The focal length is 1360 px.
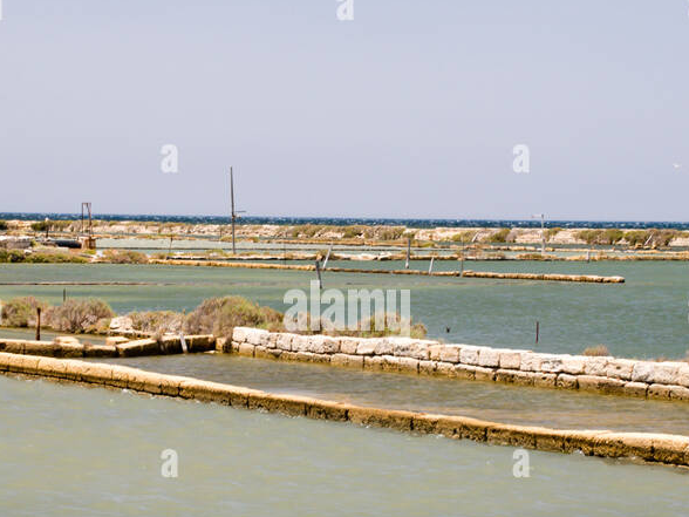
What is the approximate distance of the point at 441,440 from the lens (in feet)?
41.2

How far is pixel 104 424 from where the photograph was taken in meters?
13.4

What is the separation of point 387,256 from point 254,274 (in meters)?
19.4

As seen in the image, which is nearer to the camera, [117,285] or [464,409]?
[464,409]

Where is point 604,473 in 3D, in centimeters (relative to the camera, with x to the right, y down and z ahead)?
(210, 173, 1091)

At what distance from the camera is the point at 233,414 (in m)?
14.2

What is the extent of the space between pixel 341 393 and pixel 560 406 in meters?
2.59

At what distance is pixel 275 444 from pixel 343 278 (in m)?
39.2

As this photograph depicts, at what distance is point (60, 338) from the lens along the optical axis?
20.1 metres

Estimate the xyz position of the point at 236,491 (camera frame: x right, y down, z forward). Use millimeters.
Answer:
(-806, 1731, 10004)

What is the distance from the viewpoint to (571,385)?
16.1 m

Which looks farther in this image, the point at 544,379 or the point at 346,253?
the point at 346,253

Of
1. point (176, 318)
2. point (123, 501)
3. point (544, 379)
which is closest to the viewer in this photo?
point (123, 501)

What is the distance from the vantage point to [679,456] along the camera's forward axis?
1113cm

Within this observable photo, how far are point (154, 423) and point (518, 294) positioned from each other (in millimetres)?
29109

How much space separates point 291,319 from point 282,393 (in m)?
5.95

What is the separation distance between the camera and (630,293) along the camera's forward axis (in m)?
42.5

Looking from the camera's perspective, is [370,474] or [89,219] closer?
[370,474]

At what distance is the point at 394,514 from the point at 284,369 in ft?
29.8

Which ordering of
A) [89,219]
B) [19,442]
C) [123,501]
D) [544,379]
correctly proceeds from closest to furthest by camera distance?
1. [123,501]
2. [19,442]
3. [544,379]
4. [89,219]

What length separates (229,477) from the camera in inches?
416

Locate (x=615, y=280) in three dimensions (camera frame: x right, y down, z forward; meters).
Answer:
(9.82, 0.82, 49.30)

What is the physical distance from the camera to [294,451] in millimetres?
11825
